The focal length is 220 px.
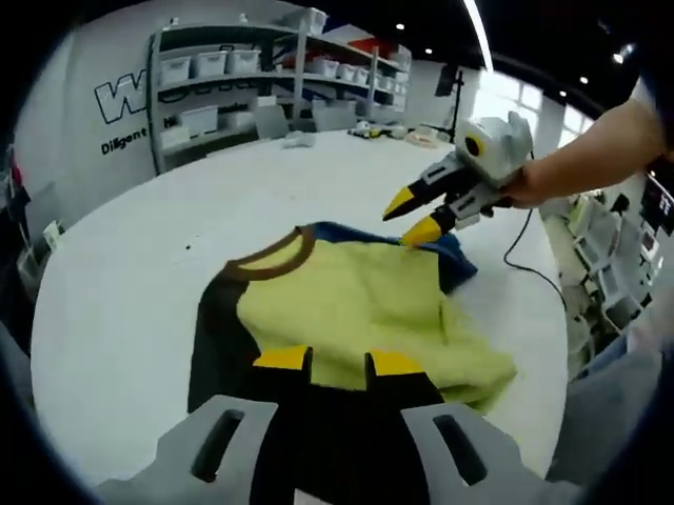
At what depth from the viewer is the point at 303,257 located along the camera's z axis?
0.987 ft

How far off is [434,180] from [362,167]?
1.449 ft

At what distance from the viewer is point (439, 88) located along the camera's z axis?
1589 mm

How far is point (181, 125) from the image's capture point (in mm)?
1303

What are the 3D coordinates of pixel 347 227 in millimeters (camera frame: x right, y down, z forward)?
(9, -38, 351)

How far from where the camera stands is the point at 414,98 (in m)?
4.275

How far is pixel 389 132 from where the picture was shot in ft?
3.745

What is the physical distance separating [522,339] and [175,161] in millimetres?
2621

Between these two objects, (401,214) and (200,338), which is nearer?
(200,338)

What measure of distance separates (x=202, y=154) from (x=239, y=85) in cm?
94.9

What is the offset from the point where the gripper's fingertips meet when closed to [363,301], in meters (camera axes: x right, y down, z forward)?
(0.028, 0.005, 0.123)

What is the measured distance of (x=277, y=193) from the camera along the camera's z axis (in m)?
0.465

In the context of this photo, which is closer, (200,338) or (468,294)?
(200,338)

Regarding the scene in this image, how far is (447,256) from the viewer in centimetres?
31.0

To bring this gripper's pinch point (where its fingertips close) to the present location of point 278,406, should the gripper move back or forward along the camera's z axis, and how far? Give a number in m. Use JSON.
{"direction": "back", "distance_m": 0.066}

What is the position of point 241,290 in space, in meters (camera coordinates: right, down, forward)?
(-0.118, 0.046, 0.244)

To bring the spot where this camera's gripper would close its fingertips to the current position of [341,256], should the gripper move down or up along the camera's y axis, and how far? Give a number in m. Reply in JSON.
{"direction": "up", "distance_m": 0.045}

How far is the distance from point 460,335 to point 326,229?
24.7cm

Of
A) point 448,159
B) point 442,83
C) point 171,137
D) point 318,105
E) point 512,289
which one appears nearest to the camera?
point 448,159

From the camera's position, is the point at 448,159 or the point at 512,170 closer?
the point at 512,170

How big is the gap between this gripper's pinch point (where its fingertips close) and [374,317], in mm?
112

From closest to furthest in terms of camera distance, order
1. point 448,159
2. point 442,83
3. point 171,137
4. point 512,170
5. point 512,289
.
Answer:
point 512,170 < point 448,159 < point 512,289 < point 171,137 < point 442,83

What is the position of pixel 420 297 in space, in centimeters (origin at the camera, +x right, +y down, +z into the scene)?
(8.5, 4.8, 22.5)

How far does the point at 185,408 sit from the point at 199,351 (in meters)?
0.064

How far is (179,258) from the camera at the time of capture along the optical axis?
0.920 feet

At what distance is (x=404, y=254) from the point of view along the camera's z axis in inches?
10.53

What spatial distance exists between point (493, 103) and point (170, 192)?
6001 millimetres
